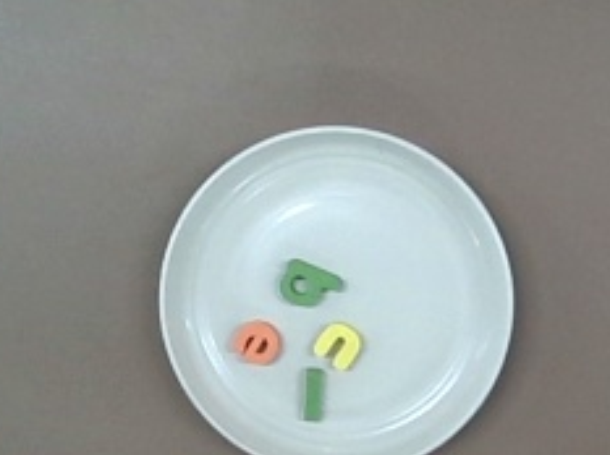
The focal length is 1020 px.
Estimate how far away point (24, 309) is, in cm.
59.6
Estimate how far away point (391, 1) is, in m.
0.57
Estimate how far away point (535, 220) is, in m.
0.59
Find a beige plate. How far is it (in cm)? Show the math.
Location: (428, 223)
Edge pixels: (158, 302), (514, 302)
Apparent size = 514 − 158 = 356 px
True size ≈ 20.1 cm
Depth = focal length × true size ÷ apparent size = 1020 × 20.1 ÷ 356 = 57.6 cm
